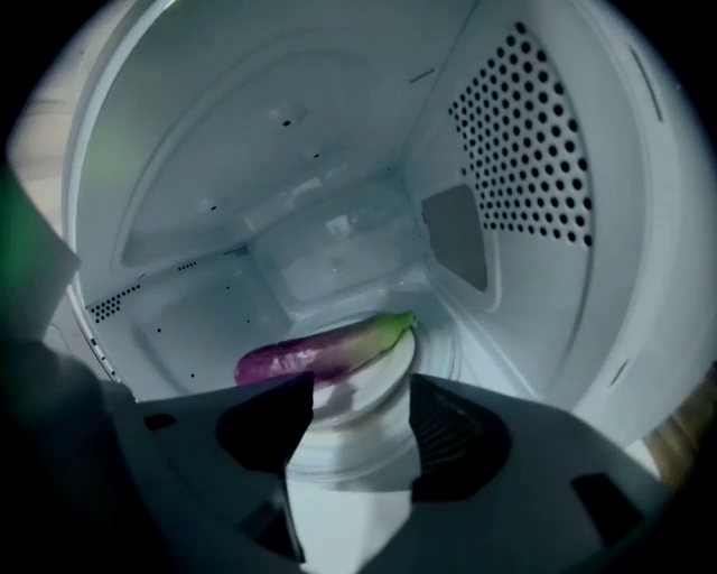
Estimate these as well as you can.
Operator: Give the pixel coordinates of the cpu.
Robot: I'd need a view that shows the cpu, and this one doesn't.
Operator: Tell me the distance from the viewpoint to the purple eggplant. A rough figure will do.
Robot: It's about 12 cm away.
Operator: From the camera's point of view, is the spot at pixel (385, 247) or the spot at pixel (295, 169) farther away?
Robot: the spot at pixel (385, 247)
